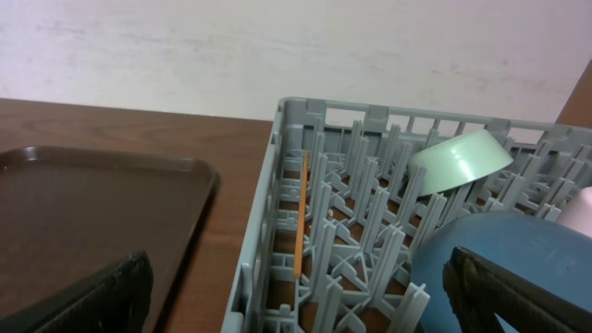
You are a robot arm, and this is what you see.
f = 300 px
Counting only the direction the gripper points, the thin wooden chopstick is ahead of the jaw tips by 16.2 cm.
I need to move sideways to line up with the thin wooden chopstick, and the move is 0.5 cm to the right.
